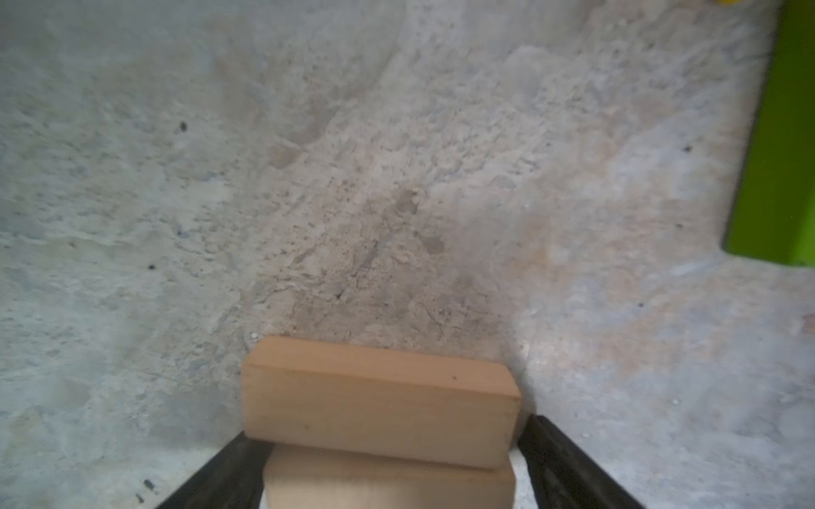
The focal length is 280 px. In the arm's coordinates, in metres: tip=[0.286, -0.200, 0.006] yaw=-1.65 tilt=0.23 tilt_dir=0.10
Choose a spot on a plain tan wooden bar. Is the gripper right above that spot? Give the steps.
Plain tan wooden bar: at (394, 404)
Spot straight below the gripper: (390, 436)
Error right in the image ≈ 0.001 m
Error up in the image ≈ 0.021 m
Image right, in the arm's axes = (cos(yaw), sin(yaw)) = (cos(-1.65), sin(-1.65)) = (-0.079, -0.997)
Image up, in the arm's axes = (-sin(yaw), cos(yaw)) = (0.997, -0.079)
Move = error right · image right + error up · image up = 0.001 · (-0.079, -0.997) + 0.021 · (0.997, -0.079) = (0.021, -0.003) m
New position = tip + move = (0.286, -0.200) + (0.021, -0.003) = (0.307, -0.203) m
Distance to move = √(0.021² + (-0.003)²) = 0.021 m
Lined up (within 0.02 m)? 0.021 ≥ 0.02, so no
